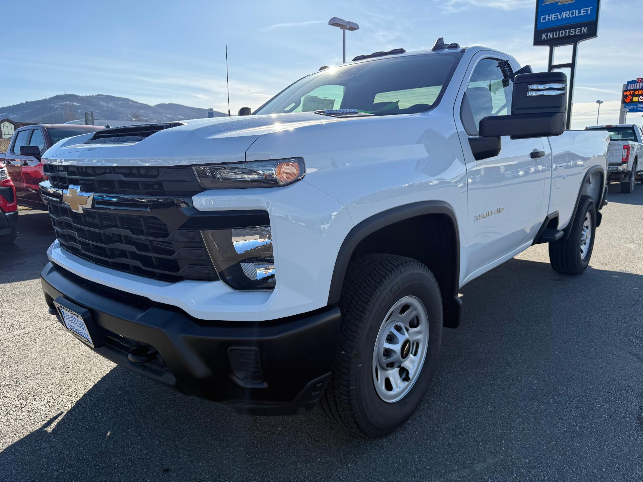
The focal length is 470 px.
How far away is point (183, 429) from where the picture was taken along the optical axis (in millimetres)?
2449

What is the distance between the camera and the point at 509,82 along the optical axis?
11.4 ft

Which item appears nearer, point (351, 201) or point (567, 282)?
point (351, 201)

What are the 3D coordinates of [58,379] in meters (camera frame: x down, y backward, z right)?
(0.88, -2.98, -1.68)

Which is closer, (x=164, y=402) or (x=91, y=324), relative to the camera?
(x=91, y=324)

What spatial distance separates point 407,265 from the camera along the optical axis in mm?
2207

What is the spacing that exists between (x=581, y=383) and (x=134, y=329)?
2.55 metres

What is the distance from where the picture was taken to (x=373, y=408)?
2148mm

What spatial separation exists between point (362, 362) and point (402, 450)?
1.97 feet

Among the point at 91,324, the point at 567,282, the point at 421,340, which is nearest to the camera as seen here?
the point at 91,324

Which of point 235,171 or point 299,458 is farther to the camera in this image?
point 299,458

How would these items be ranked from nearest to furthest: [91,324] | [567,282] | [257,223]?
[257,223] < [91,324] < [567,282]

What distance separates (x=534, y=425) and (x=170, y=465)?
5.96 ft

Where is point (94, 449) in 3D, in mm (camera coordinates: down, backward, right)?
(1028, -2299, -1116)

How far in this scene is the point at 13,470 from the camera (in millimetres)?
2166

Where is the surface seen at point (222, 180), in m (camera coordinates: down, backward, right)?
(-0.22, -1.74, -0.37)

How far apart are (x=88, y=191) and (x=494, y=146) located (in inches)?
86.0

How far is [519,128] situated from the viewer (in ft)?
8.23

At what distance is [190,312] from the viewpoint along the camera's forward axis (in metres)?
1.72

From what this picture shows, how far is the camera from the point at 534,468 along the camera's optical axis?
6.86 ft

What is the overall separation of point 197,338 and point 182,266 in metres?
0.30

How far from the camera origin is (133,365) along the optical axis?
6.67ft

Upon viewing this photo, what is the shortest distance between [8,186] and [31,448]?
16.3 feet
